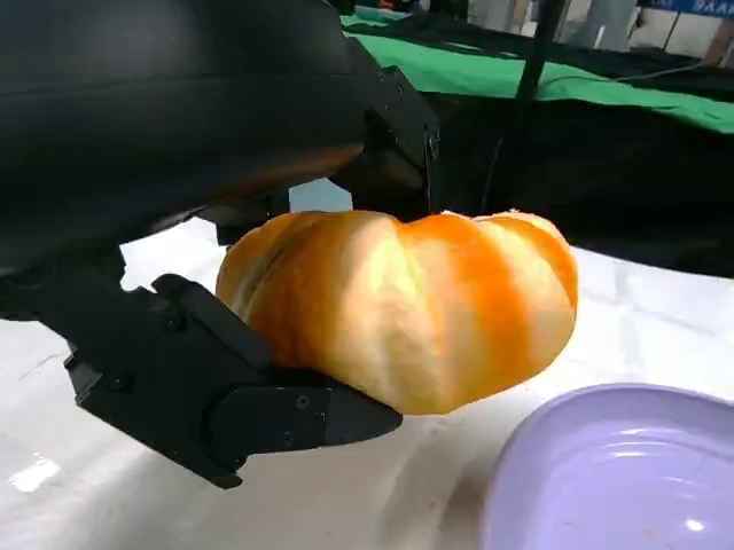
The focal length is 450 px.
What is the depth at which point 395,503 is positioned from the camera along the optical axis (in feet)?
0.561

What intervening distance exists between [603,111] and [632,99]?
5.0cm

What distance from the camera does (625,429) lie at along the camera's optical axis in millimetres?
203

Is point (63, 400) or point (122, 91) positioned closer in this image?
point (122, 91)

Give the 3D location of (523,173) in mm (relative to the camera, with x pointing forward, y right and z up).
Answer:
(648, 216, 149)

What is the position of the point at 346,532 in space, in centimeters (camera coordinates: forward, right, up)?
(15.9, -0.9, -9.1)

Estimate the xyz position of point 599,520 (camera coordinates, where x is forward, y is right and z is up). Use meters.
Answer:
(0.171, 0.086, -0.094)

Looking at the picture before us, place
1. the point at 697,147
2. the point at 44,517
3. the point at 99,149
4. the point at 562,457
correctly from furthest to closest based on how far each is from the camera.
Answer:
the point at 697,147 → the point at 562,457 → the point at 44,517 → the point at 99,149

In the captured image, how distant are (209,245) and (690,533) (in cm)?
31.0

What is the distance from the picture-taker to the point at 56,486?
16.0 cm

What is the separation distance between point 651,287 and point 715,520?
0.750 ft

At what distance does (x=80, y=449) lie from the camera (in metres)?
0.174

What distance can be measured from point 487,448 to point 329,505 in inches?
3.01

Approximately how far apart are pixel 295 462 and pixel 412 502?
0.049m

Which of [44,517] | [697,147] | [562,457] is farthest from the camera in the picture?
[697,147]

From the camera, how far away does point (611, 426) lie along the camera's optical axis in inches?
7.91

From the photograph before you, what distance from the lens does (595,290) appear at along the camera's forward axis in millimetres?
347

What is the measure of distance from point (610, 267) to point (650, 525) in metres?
0.258

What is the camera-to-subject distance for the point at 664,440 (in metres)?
0.203

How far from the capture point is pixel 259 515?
0.529 ft

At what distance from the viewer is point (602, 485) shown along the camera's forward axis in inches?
7.23

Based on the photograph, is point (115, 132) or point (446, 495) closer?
point (115, 132)

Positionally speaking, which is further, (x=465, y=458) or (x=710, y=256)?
(x=710, y=256)
